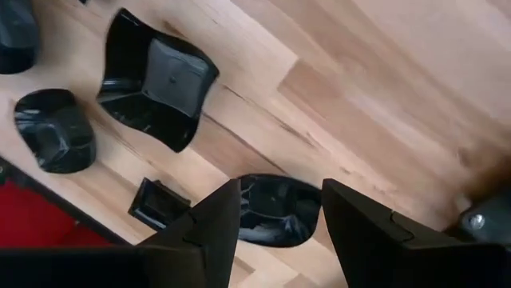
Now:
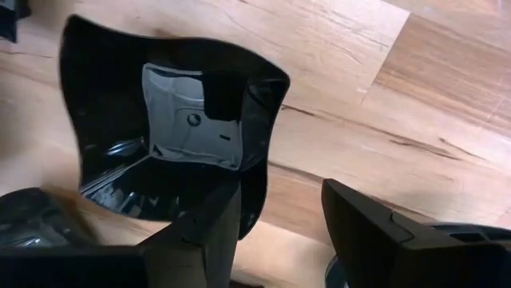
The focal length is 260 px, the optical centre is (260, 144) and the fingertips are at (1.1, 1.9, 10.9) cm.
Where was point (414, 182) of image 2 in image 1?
[290, 155]
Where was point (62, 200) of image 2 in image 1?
[81, 102]
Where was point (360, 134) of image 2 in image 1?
[265, 117]
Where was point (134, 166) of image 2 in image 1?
[130, 95]
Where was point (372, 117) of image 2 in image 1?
[273, 108]
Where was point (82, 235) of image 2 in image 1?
[85, 133]
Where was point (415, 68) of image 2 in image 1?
[299, 88]
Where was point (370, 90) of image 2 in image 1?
[274, 93]
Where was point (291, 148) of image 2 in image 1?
[225, 113]
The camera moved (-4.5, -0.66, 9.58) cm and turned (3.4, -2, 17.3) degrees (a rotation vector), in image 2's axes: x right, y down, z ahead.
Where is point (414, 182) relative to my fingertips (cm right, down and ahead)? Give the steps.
In image 1: (290, 155)
Lens distortion: small
Without the rotation = (290, 155) rotated by (-3.4, 2, -17.3) degrees = (303, 159)
Disparity in x = 303 - 414 = -111 px
Pixels from centre = 303 - 260 = 43 px
Depth = (focal length * move right - pixels from centre * move ahead) / disparity = (260 * (-4.5) - 43 * 9.58) / (-111) = (-1170 - 411.94) / (-111) = -1581.94 / (-111) = 14.3 cm
Right of the camera = (x - centre x) * depth / focal length = (414 - 260) * 14.3 / 260 = 8.5 cm
Down from the camera = (y - centre y) * depth / focal length = (182 - 144) * 14.3 / 260 = 2.1 cm
Offset = (right, down, depth) - fingertips = (8.5, 2.1, 14.3) - (1.1, 1.9, 10.9) = (7.4, 0.2, 3.4) cm
Between the fingers? no
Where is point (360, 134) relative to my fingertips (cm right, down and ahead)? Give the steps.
In image 1: (265, 117)
Lens distortion: small
Without the rotation = (265, 117) rotated by (-3.4, 2, -17.3) degrees = (268, 131)
Disparity in x = 268 - 360 = -92 px
Pixels from centre = 268 - 260 = 8 px
Depth = (focal length * move right - pixels from centre * move ahead) / disparity = (260 * (-4.5) - 8 * 9.58) / (-92) = (-1170 - 76.64) / (-92) = -1246.64 / (-92) = 13.6 cm
Right of the camera = (x - centre x) * depth / focal length = (360 - 260) * 13.6 / 260 = 5.2 cm
Down from the camera = (y - centre y) * depth / focal length = (134 - 144) * 13.6 / 260 = -0.5 cm
Offset = (right, down, depth) - fingertips = (5.2, -0.5, 13.6) - (1.1, 1.9, 10.9) = (4.1, -2.4, 2.7) cm
Between the fingers? no
